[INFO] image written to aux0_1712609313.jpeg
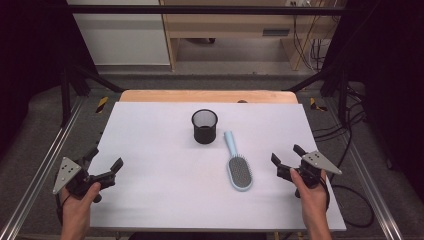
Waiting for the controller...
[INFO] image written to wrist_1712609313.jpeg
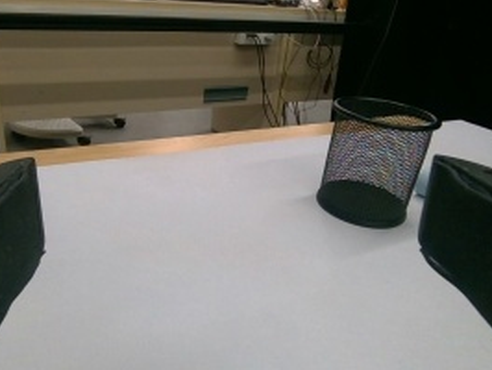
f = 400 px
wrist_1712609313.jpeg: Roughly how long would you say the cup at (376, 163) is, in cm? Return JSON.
{"estimate_cm": 12.5}

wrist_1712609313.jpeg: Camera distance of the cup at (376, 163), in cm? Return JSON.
{"estimate_cm": 34.0}

